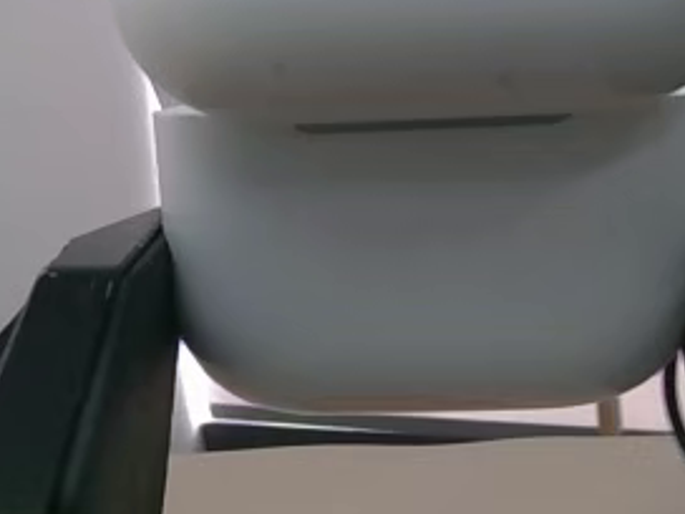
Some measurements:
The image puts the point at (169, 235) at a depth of 9.2 centimetres.
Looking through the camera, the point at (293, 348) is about 9.1 centimetres away.
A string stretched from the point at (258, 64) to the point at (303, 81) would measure 0.4 centimetres.
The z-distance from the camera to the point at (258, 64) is 7.5 centimetres.
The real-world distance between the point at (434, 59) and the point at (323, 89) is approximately 0.9 centimetres.
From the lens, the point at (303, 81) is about 7.6 centimetres away.
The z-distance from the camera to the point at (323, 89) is 7.7 centimetres.
